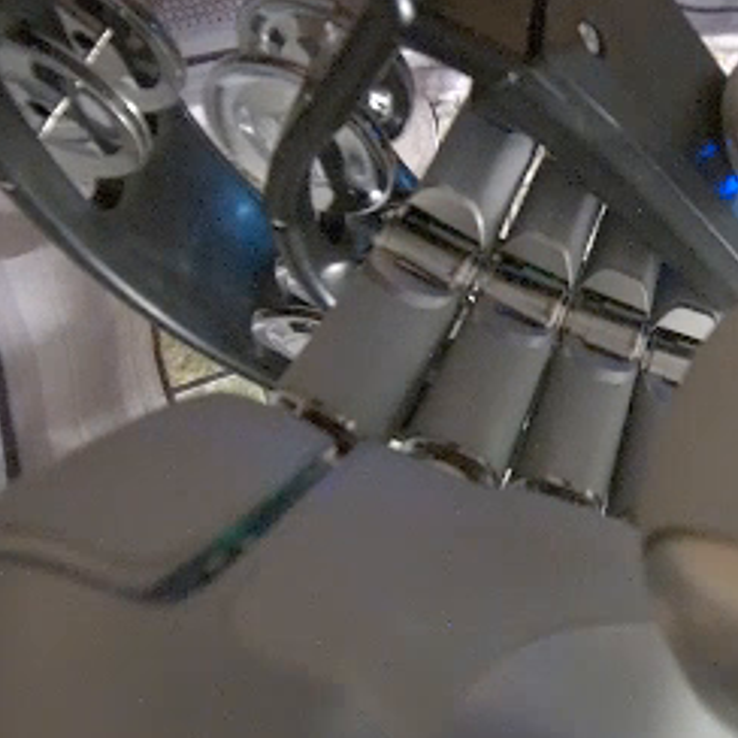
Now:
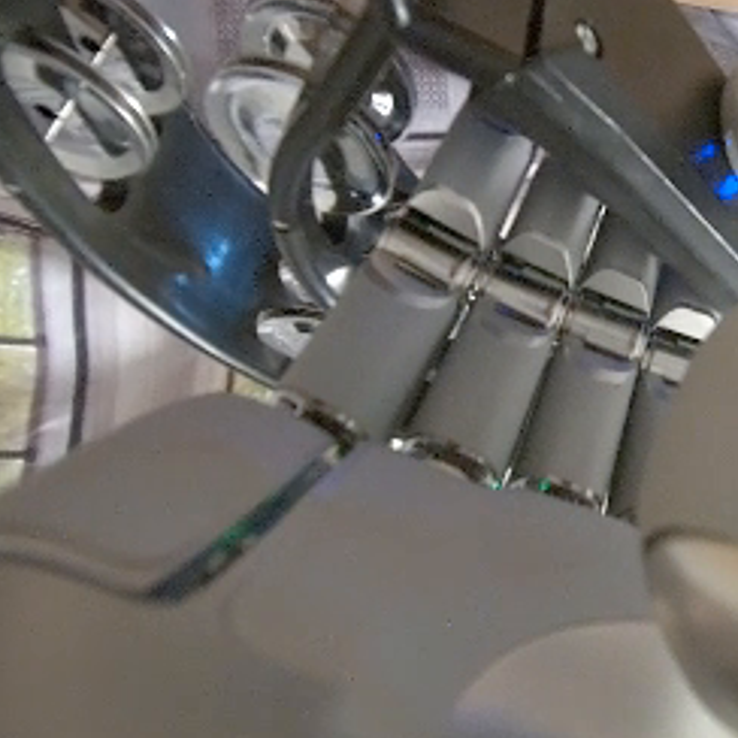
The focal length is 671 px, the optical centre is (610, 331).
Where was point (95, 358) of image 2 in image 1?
[4, 343]
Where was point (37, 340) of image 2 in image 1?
out of view
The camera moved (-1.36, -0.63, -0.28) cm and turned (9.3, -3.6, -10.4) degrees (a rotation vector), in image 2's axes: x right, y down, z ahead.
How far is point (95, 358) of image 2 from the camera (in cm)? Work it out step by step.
Same point in image 1: (4, 343)
Lens distortion: small
Corrected for the turn = (4, 343) rotated by (-9.3, 3.6, 10.4) degrees = (72, 348)
Shift in x = 72 - 95 = -23 px
Pixels from centre = 72 - 610 = -538 px
Depth = (focal length × move right - pixels from centre × move ahead) / shift = (671 × (-1.36) - (-538) × (-0.28)) / (-23) = (-912.56 - 150.64) / (-23) = -1063.2 / (-23) = 46.2 cm
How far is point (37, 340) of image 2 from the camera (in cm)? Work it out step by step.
Same point in image 1: out of view, so can't triangulate
Depth ≈ 44.2 cm
